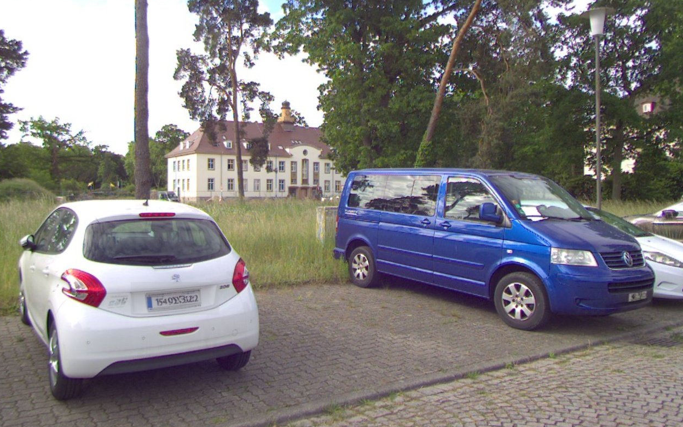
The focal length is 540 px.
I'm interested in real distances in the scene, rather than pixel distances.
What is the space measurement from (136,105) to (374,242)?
35.4 feet

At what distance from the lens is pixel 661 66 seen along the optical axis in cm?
4643

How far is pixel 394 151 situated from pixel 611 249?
3291cm

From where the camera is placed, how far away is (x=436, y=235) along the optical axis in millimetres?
7814

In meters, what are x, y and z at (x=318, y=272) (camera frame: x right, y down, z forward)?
(-0.43, 1.00, 9.62)

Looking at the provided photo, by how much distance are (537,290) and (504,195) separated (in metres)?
2.53

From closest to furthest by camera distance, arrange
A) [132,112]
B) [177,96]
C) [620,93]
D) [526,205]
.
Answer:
[526,205]
[132,112]
[620,93]
[177,96]

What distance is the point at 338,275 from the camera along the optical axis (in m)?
9.70

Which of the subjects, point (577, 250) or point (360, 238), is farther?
point (360, 238)

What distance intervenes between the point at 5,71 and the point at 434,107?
33.8 metres

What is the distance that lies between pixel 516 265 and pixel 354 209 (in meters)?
2.97

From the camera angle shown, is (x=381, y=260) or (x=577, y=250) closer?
(x=577, y=250)

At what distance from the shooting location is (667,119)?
4001 centimetres

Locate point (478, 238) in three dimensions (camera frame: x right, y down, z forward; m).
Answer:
(1.75, 0.30, 7.30)

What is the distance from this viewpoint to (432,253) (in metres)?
7.87

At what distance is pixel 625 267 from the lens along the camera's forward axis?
268 inches

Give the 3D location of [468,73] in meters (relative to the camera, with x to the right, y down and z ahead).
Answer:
(8.48, -9.09, 37.10)

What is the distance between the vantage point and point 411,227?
8242 millimetres

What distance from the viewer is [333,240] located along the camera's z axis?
9.80 meters

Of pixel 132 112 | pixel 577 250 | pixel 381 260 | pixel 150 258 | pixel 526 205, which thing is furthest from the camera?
pixel 132 112

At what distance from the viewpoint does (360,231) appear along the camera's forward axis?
360 inches

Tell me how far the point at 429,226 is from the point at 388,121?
30799 millimetres

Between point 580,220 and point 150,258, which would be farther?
point 580,220
